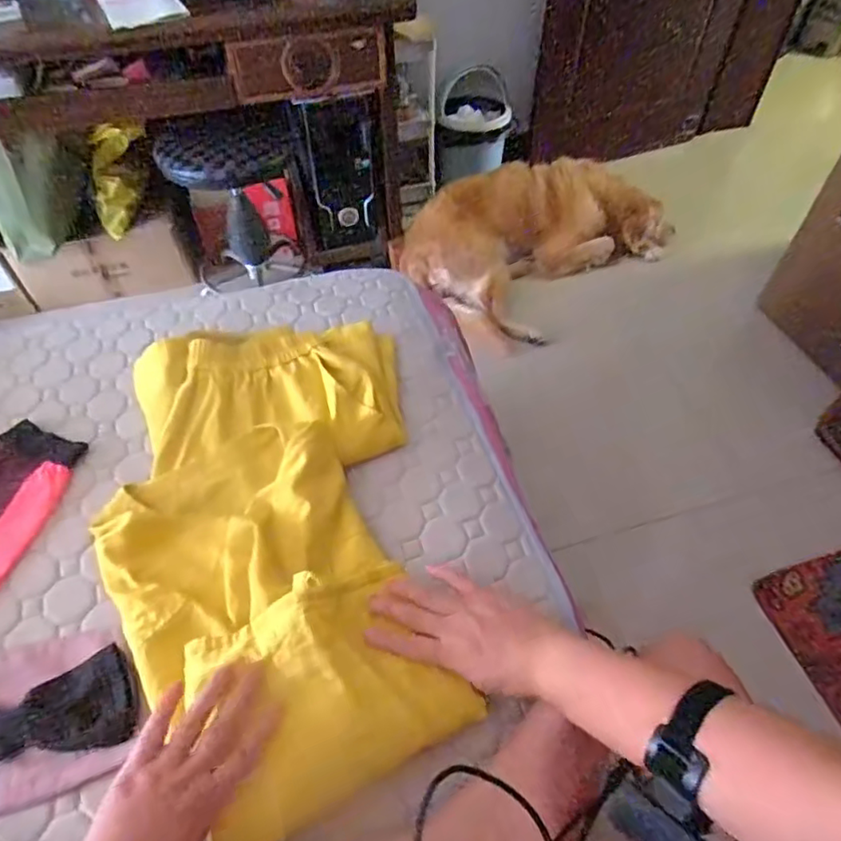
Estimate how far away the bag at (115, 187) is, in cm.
152.4
